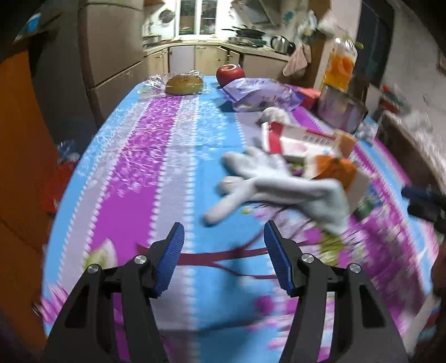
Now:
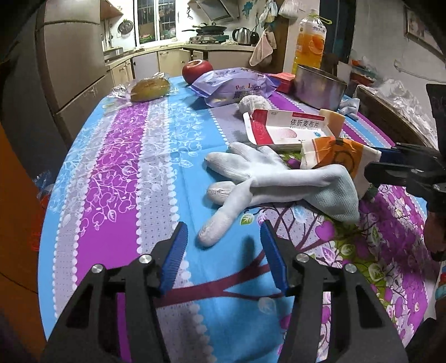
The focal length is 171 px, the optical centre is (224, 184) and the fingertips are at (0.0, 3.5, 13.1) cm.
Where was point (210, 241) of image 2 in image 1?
[213, 221]
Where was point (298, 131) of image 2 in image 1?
[308, 146]
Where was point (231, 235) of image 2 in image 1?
[231, 220]
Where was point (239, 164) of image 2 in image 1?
[249, 164]
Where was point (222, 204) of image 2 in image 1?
[228, 194]
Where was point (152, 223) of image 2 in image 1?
[169, 198]
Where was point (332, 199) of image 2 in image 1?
[323, 209]
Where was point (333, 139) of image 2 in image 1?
[332, 158]
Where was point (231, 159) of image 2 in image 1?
[244, 160]
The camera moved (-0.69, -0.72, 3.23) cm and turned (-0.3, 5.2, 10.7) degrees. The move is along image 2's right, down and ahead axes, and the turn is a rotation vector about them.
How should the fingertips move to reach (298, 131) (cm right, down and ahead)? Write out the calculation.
Match in image 1: (308, 146)
Lens distortion: too large to triangulate
Depth: about 21.1 cm
Right of the camera: about 10.0 cm
Down from the camera: about -7.3 cm
Offset = (right, down, depth) - fingertips = (10.0, -7.3, 21.1) - (0.0, 3.5, 13.1) = (10.0, -10.8, 8.0) cm
Is that point where the fingertips would close? no
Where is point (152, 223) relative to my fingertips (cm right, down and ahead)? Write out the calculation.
Match in image 1: (169, 198)
Lens distortion: too large to triangulate
Depth: about 13.8 cm
Right of the camera: about -6.3 cm
Down from the camera: about 3.4 cm
Offset = (right, down, depth) - fingertips = (-6.3, 3.4, 13.8) - (0.0, 3.5, 13.1) = (-6.3, -0.1, 0.7) cm
Is that point where the fingertips would close? no
